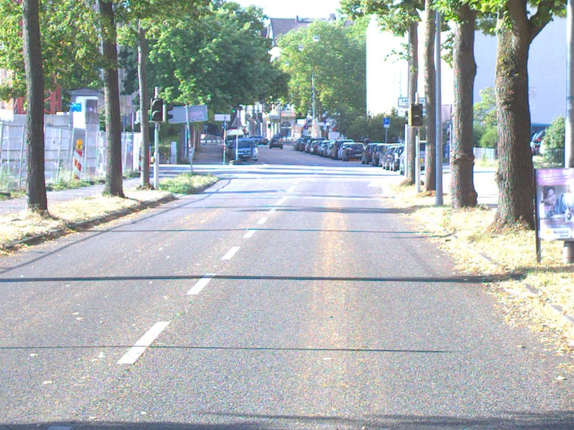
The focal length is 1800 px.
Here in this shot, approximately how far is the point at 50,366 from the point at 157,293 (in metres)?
6.68

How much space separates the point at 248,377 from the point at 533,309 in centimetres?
597

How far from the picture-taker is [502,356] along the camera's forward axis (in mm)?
13694

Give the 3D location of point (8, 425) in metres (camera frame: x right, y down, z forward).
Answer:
(-1.59, 1.19, 10.37)

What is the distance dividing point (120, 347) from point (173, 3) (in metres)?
35.6

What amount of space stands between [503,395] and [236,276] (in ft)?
36.9

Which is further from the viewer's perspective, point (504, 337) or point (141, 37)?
point (141, 37)

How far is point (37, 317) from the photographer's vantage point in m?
17.5

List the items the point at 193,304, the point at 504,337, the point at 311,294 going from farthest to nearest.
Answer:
the point at 311,294 → the point at 193,304 → the point at 504,337

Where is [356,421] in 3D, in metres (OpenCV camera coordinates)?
(0.39, 1.17, 10.30)

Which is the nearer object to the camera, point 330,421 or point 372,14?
point 330,421

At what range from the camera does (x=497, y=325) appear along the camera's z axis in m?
16.2

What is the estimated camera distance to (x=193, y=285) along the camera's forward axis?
817 inches

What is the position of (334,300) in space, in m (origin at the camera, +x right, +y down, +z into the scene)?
(0.50, 0.89, 18.86)

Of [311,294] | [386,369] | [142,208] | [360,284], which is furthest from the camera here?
[142,208]

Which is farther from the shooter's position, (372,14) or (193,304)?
(372,14)

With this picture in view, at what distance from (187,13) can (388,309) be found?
32.2m

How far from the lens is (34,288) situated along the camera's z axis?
21.1 m

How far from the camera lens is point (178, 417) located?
10.6 meters

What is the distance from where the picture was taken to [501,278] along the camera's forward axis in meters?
21.9

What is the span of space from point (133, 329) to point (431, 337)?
2645 millimetres

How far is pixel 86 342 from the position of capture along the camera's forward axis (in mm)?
15066

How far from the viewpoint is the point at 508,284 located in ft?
69.4
